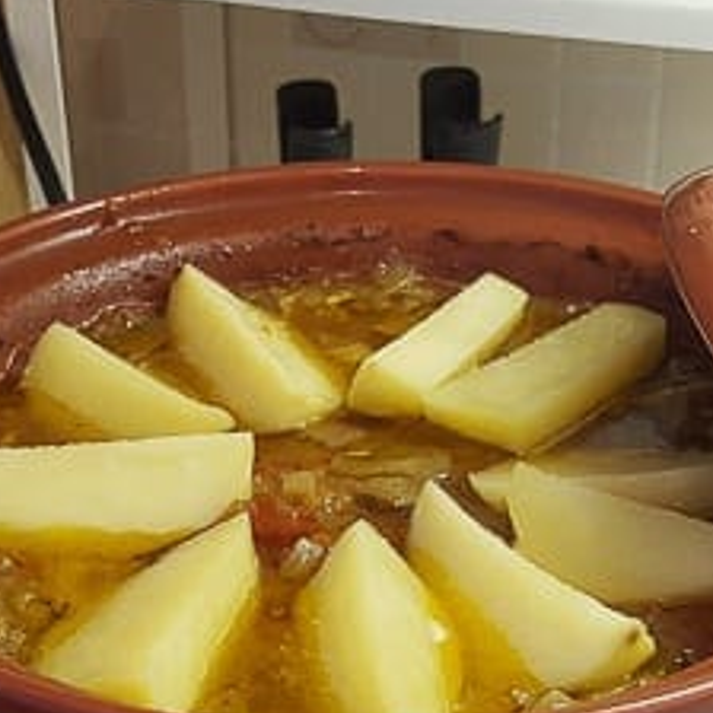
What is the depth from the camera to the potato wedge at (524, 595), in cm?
57.8
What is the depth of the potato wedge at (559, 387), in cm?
69.3
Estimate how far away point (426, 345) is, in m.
0.70
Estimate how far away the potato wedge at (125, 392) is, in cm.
66.9
